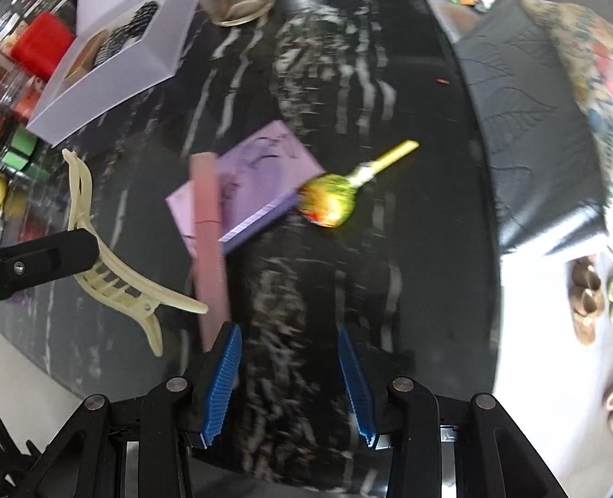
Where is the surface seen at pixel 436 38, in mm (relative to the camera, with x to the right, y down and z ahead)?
(119, -186, 183)

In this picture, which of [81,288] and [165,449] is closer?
[165,449]

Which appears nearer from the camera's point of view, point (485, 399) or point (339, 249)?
point (485, 399)

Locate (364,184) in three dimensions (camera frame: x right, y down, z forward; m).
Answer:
(0.035, -0.038, 0.164)

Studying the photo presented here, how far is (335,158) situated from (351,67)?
0.087 m

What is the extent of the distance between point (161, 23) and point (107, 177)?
0.567ft

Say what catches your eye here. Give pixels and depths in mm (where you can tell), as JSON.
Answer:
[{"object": "purple card box", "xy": [259, 178], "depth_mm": 159}, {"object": "floral cushion", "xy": [598, 90]}, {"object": "red container", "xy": [43, 44]}, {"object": "pink stick", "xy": [209, 234], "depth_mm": 144}, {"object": "lollipop", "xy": [331, 202], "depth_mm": 139}]

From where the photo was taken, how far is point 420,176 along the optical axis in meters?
0.159

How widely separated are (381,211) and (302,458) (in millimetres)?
151

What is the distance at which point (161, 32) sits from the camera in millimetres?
201

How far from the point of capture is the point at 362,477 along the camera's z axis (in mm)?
124

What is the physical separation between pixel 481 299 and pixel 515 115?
10.87 inches

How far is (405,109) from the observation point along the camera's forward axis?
0.171 m

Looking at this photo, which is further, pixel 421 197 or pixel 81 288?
pixel 81 288

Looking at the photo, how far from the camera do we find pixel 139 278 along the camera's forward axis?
0.114 meters

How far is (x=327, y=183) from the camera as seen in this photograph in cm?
14.2

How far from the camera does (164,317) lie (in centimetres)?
16.9

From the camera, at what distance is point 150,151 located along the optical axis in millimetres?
207
